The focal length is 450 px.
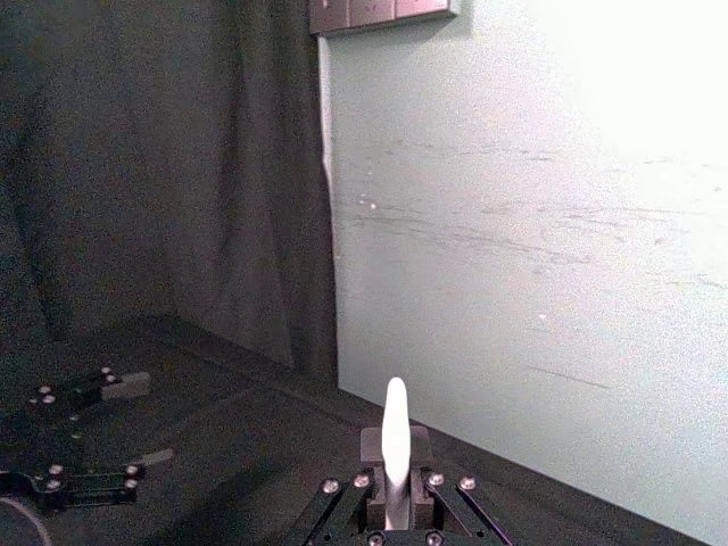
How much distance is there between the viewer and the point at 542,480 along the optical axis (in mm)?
410

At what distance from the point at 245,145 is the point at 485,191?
418 millimetres

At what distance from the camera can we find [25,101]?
1.953 ft

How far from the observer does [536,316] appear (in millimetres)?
694

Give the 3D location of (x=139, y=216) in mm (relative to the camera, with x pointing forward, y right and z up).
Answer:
(733, -368, 94)

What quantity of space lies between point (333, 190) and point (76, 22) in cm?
46.4

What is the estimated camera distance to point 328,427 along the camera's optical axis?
1.611ft

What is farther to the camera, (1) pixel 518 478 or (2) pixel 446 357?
(2) pixel 446 357

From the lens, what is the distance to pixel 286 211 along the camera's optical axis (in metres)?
0.84

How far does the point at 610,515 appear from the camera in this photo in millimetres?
373

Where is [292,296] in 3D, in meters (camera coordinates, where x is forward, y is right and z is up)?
(0.887, -0.138, -0.045)

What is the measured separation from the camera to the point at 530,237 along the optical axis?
0.67m

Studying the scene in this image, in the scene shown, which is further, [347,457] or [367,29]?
[367,29]

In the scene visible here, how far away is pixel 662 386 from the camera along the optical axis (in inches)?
24.11

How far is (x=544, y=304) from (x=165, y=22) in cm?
72.0

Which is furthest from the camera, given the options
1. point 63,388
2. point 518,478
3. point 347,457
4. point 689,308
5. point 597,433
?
point 597,433

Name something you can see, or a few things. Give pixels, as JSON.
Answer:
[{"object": "spoon", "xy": [394, 438]}]

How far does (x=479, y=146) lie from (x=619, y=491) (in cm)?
57.4
